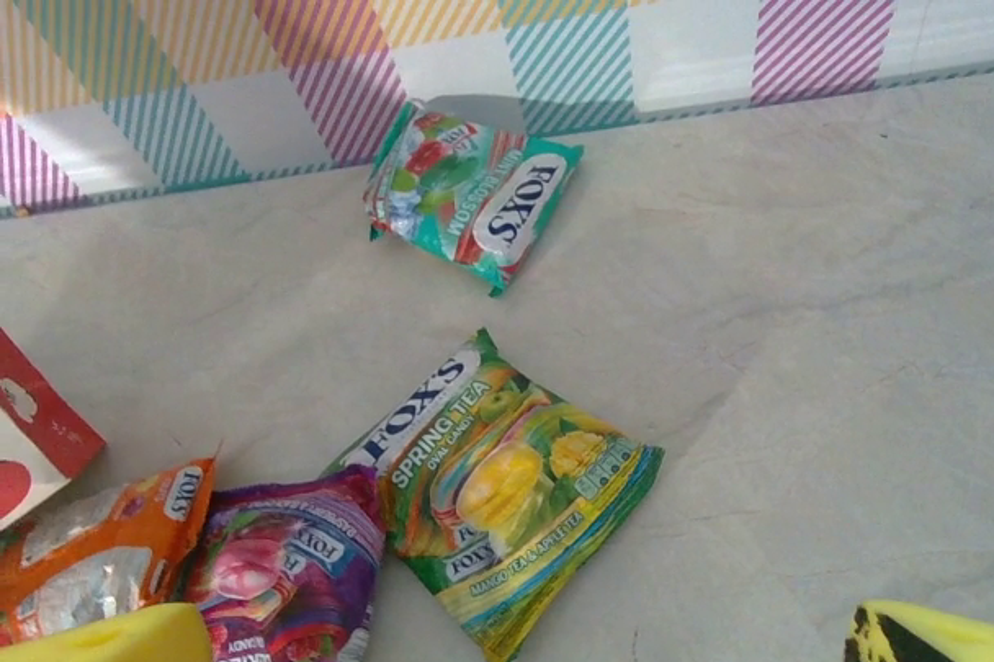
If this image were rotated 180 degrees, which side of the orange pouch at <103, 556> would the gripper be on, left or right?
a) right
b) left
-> b
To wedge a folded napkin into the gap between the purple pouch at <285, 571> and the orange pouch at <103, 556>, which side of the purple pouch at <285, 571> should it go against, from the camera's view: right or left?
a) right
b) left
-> b
